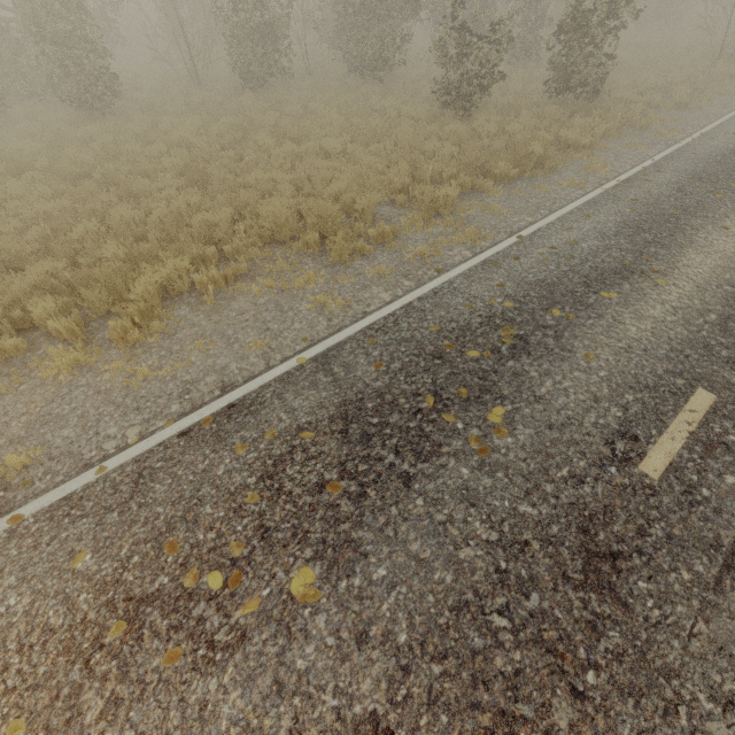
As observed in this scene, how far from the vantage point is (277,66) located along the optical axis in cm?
1712

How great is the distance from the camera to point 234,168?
10469 mm

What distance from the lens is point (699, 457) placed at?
3.53 metres

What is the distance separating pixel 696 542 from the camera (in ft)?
9.90

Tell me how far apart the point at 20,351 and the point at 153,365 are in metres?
2.10

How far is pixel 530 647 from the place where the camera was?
2.59 metres

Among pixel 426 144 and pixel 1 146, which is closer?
pixel 426 144

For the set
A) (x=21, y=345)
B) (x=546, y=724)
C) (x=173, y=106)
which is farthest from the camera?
(x=173, y=106)

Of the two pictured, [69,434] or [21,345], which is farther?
[21,345]

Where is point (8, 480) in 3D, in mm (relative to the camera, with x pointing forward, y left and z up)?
(3912, 3820, -1204)

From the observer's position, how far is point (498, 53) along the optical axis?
38.0ft

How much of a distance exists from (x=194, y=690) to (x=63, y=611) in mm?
1315

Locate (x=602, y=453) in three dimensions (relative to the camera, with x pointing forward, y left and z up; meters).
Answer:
(3.61, -2.31, -0.84)

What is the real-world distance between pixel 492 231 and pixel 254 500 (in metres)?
6.66

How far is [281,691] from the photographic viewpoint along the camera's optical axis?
8.15 ft

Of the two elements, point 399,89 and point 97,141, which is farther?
point 399,89

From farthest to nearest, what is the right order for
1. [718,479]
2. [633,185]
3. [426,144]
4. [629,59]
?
1. [629,59]
2. [426,144]
3. [633,185]
4. [718,479]

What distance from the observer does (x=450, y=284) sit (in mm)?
5898

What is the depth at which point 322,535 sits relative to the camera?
3191 mm

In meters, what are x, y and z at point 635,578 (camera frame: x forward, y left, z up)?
(2.86, -2.09, -1.64)

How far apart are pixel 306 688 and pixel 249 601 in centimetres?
71

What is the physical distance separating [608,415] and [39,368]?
7.12 m

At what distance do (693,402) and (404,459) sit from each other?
3210 mm
